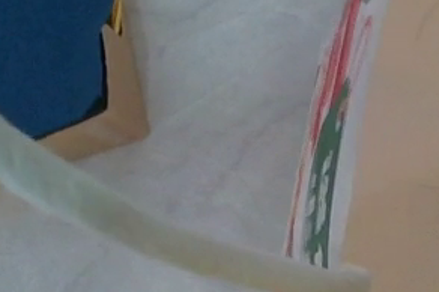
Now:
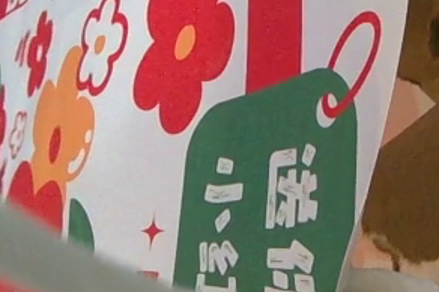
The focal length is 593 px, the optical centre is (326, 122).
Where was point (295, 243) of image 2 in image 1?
moved
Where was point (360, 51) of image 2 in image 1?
moved
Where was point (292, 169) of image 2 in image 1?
moved
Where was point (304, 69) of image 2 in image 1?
moved
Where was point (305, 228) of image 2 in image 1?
moved
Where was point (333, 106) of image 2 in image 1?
moved
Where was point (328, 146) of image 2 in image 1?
moved
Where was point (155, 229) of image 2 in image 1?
moved
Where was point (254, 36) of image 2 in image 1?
moved
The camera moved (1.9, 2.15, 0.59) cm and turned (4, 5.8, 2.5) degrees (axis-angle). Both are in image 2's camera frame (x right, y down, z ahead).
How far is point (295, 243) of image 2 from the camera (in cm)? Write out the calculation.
In image 1: it moved, so can't triangulate
Depth by eye ~ 10.2 cm
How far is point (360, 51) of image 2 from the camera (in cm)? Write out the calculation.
In image 1: it moved, so can't triangulate
Depth by eye ~ 10.2 cm
